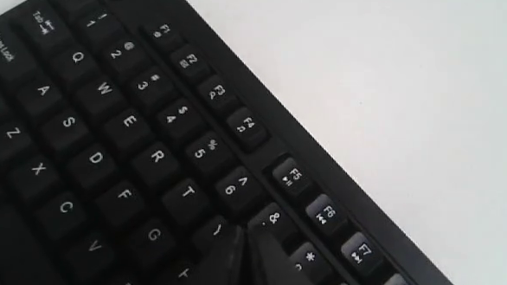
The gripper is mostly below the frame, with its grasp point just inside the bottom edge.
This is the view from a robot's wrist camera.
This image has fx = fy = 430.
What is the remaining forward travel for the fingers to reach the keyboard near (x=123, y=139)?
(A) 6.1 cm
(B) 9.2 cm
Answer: A
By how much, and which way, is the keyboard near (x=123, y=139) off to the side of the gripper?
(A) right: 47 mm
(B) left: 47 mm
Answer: B
